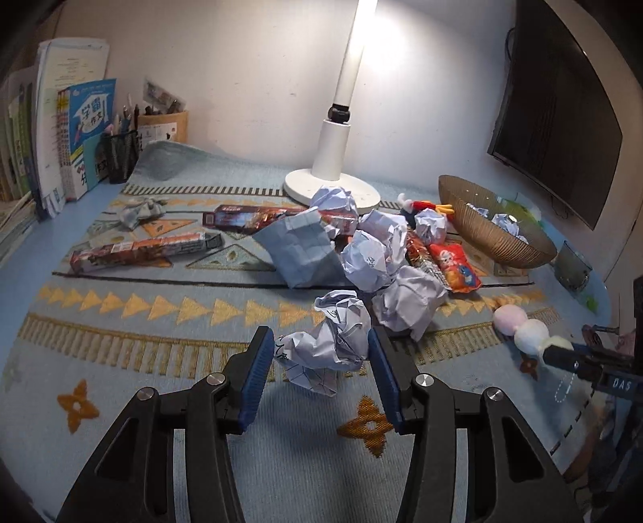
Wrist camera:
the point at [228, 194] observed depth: 33.8 centimeters.
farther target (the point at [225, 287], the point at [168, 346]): The point at [225, 287].
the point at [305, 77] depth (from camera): 34.7 centimeters.
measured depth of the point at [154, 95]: 27.5 centimeters.
